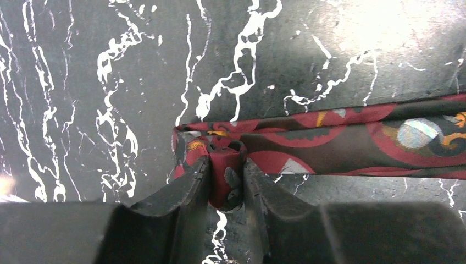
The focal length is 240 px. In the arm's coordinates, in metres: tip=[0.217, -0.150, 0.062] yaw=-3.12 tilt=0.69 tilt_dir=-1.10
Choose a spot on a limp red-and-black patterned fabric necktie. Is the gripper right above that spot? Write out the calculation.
Limp red-and-black patterned fabric necktie: at (389, 139)
Spot straight below the gripper: (224, 162)
Offset right in the image ≈ 0.094 m
Offset up in the image ≈ 0.016 m
Image right, in the arm's axes = (cos(yaw), sin(yaw)) = (cos(-3.12), sin(-3.12)) = (-1.000, -0.022)
Image up, in the arm's axes = (-sin(yaw), cos(yaw)) = (0.022, -1.000)
Move = offset right × image right + offset up × image up = 0.094 × (-1.000, -0.022) + 0.016 × (0.022, -1.000) = (-0.094, -0.018) m
New position = tip + move = (0.217, -0.150) + (-0.094, -0.018) = (0.123, -0.168) m
Length of the move = √((-0.094)² + (-0.018)²) = 0.096 m
Lined up (within 0.02 m)? 0.096 ≥ 0.02, so no
